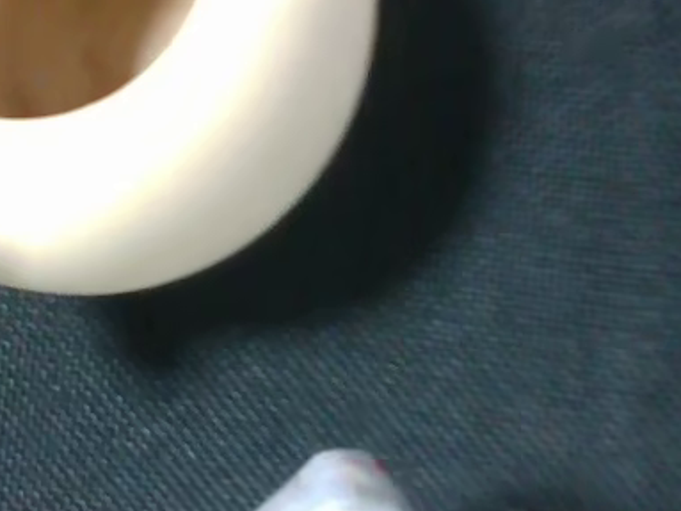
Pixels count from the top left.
If you measured straight from the surface at (532,296) to the teapot at (68,88) with a ruler, what would you get?
[A] 0.089 m
[B] 0.060 m
[C] 0.131 m
A

If you measured straight from the surface at (34,462) to the surface at (489,54) with a ruler, what would you get?
[A] 0.056 m
[B] 0.212 m
[C] 0.028 m
[D] 0.109 m
D

If you measured straight from the surface at (224,510) to the surface at (594,303) with a ruler, what would you get?
[A] 0.136 m
[B] 0.074 m
B

If you measured straight from the surface at (404,317) to the surface at (137,63) with a ruler, what would you get?
[A] 0.106 m
[B] 0.064 m
B

In this picture, how far from the camera is the teapot at (68,88)?
[A] 0.102 m
[B] 0.187 m
B

What's the range from the camera to the surface at (594,303)?
[A] 0.372 m
[B] 0.190 m
B

